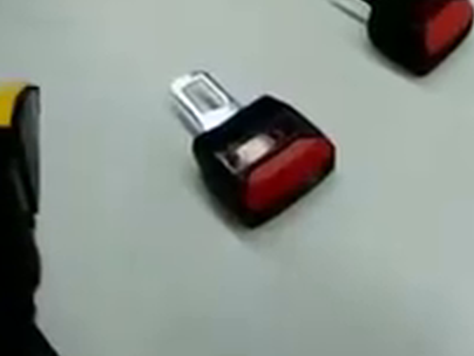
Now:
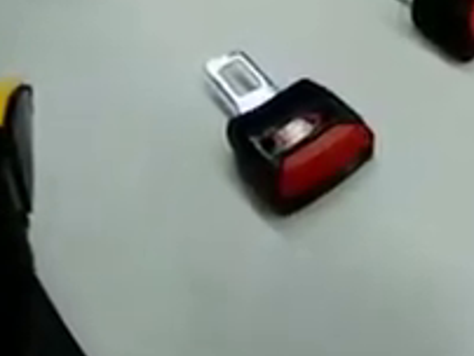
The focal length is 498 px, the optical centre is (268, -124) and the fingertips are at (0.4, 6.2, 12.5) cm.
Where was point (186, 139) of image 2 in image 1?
[153, 156]
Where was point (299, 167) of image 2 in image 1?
[264, 181]
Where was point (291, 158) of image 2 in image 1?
[256, 173]
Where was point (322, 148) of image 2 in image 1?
[286, 162]
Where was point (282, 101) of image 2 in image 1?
[245, 118]
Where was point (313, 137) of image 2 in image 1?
[276, 151]
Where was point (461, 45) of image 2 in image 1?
[416, 61]
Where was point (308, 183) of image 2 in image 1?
[273, 196]
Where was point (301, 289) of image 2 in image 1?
[271, 297]
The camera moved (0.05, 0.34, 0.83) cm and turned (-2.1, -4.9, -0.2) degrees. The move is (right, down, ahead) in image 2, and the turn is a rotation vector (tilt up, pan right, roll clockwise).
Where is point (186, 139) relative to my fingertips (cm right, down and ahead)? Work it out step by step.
In image 1: (153, 156)
Lens distortion: too large to triangulate
Estimated depth ≈ 20.6 cm
Right of the camera ≈ -3.8 cm
Down from the camera ≈ 12.3 cm
Offset = (right, down, depth) − fingertips = (-3.8, 12.3, 20.6) − (0.4, 6.2, 12.5) = (-4.2, 6.1, 8.1) cm
Between the fingers? no
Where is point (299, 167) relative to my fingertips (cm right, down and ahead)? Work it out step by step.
In image 1: (264, 181)
Lens distortion: too large to triangulate
Estimated depth ≈ 16.5 cm
Right of the camera ≈ 1.2 cm
Down from the camera ≈ 11.0 cm
Offset = (right, down, depth) − fingertips = (1.2, 11.0, 16.5) − (0.4, 6.2, 12.5) = (0.8, 4.8, 4.0) cm
Between the fingers? no
